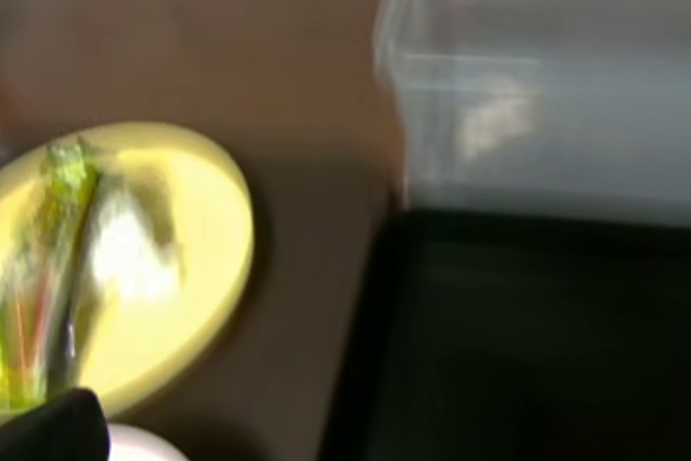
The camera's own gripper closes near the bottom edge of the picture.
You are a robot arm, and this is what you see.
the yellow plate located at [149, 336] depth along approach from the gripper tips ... 197 mm
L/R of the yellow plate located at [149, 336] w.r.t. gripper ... left
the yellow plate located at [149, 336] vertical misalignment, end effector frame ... down: 121 mm
